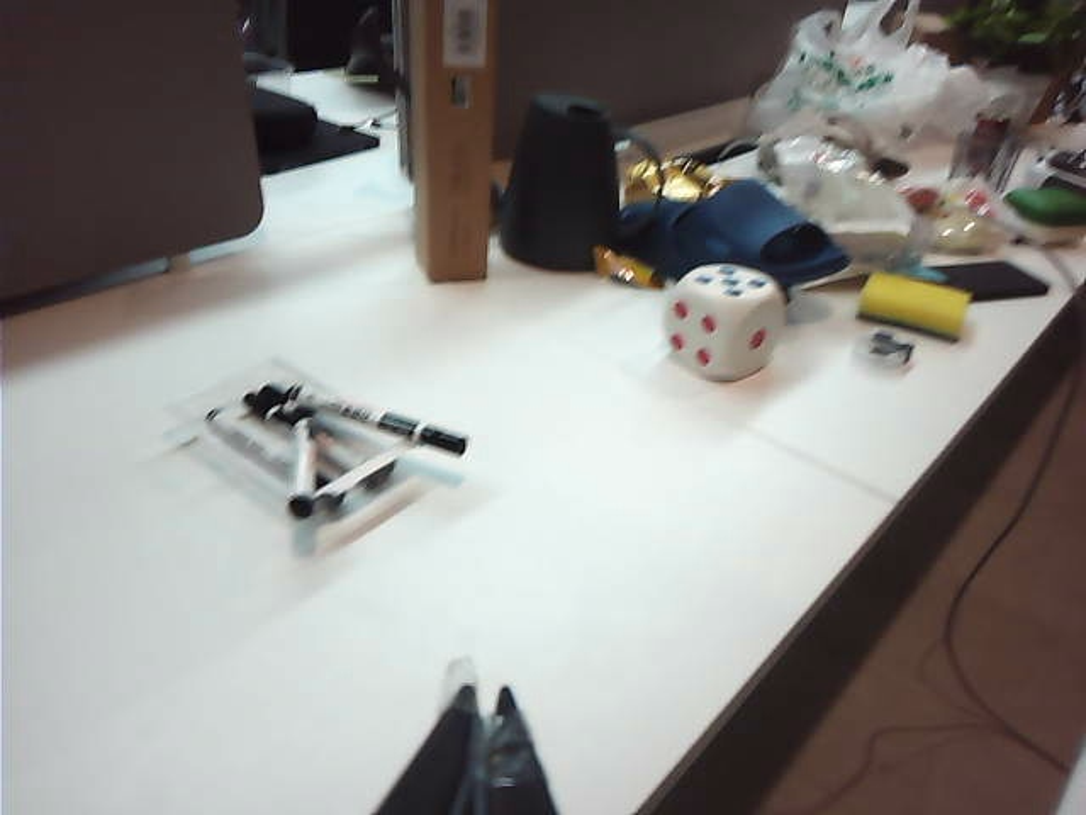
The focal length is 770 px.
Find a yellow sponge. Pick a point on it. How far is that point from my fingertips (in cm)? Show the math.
Where the fingertips would meet: pixel (482, 718), depth ≈ 9.5 cm
Yellow sponge: pixel (915, 304), depth ≈ 80.2 cm
Ahead = object depth - fingertip depth = 80.2 - 9.5 = 70.7 cm
Right of the fingertips ≈ 38.0 cm
Down from the fingertips ≈ -14.6 cm
Distance = √(ahead² + right² + down²) = √(70.7² + 38.0² + (-14.6)²) = 81.6 cm
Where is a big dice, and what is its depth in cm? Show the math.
Location: (725, 321)
Edges: (664, 323), (786, 323)
Apparent size = 786 - 664 = 122 px
True size ≈ 11.1 cm
Distance = focal length × true size / apparent size = 770 × 11.1 / 122 = 70.1 cm
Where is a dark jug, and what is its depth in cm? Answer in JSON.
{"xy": [564, 180], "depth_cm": 84.1}
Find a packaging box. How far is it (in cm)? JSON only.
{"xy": [223, 410], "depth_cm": 61.3}
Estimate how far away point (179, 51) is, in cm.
70.3
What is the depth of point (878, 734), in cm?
115.4
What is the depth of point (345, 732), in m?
0.398
